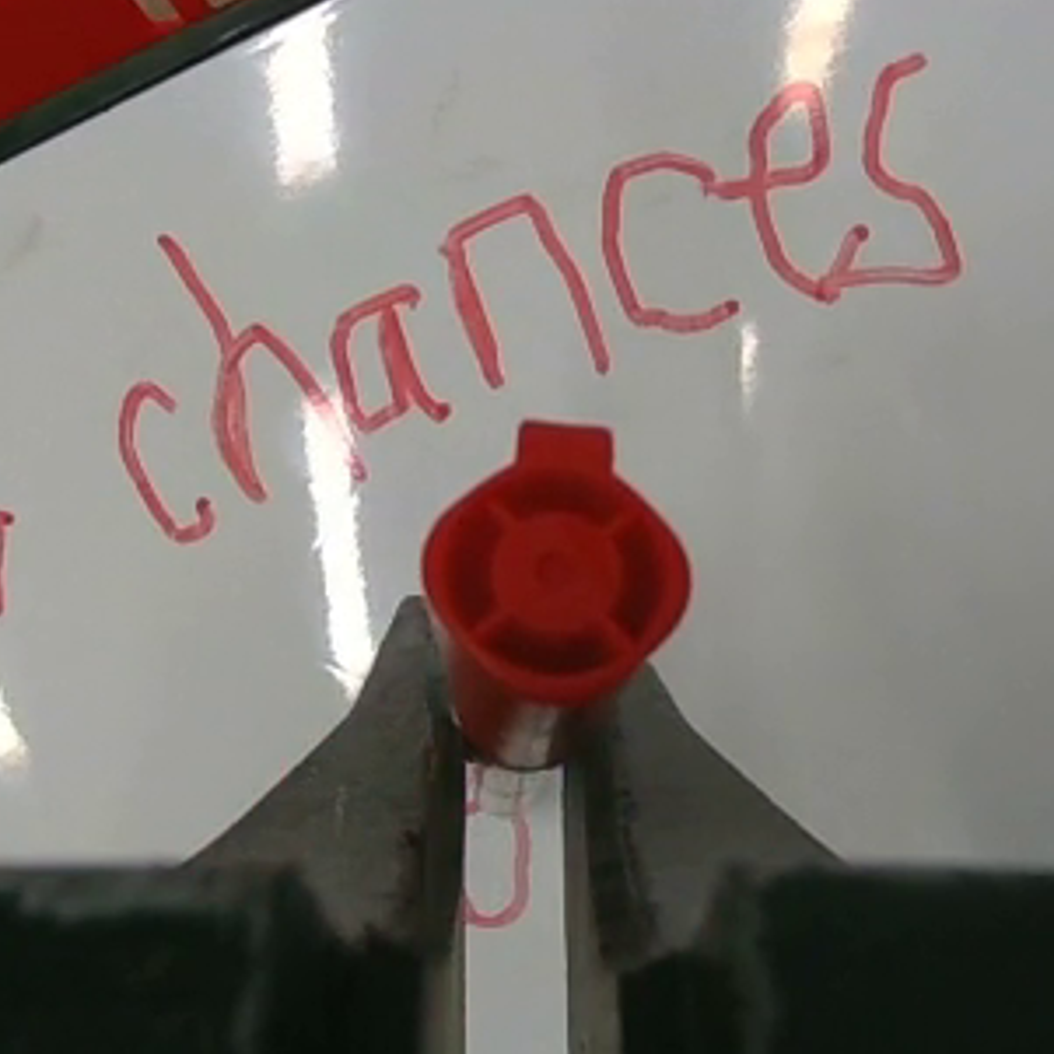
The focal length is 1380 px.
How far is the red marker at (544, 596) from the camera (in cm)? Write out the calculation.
Physical size: about 1.3 cm
Edge pixels: (445, 513), (632, 670)
Size in the image = sqrt((632 - 445)^2 + (670 - 513)^2) = 244 px
Distance from the camera = focal length * physical size / size in the image = 1380 * 1.3 / 244 = 7.4 cm
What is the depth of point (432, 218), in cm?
20.8
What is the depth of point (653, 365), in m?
0.210
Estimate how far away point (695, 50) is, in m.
0.201
